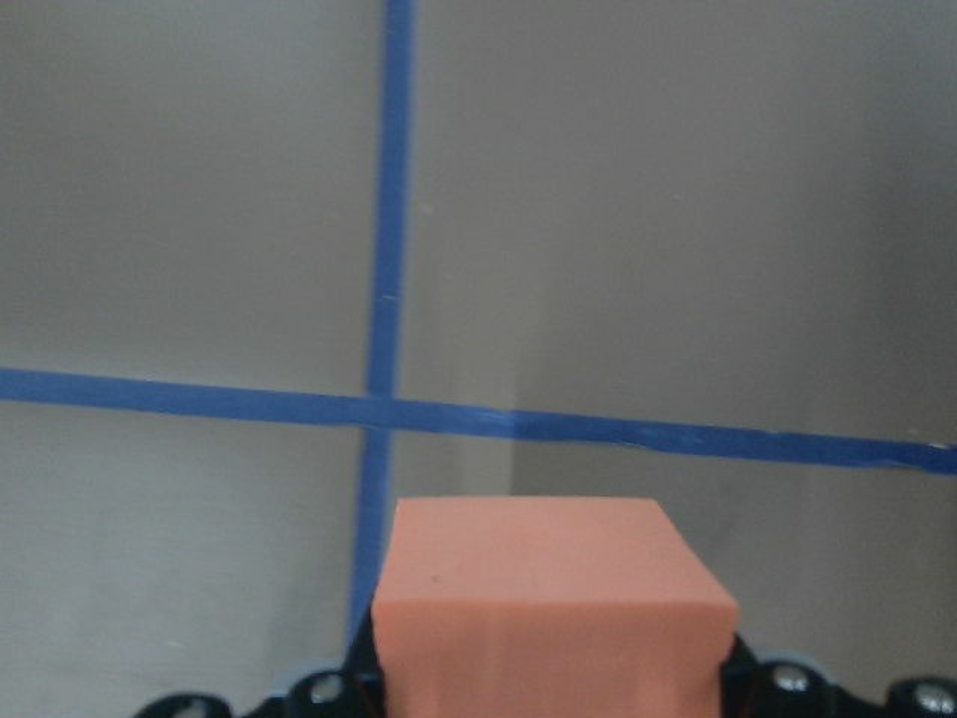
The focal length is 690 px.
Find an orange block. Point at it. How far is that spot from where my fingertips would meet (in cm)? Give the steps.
Where the fingertips would meet: at (533, 611), depth ≈ 16.0 cm
Orange block: at (519, 606), depth ≈ 12.2 cm
Ahead = object depth − fingertip depth = 12.2 − 16.0 = -3.8 cm
Right of the fingertips ≈ -0.5 cm
Down from the fingertips ≈ -1.5 cm
Straight-line distance = √(ahead² + right² + down²) = √((-3.8)² + (-0.5)² + (-1.5)²) = 4.1 cm
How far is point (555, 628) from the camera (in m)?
0.122
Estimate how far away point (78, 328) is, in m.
0.223
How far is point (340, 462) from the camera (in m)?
0.225
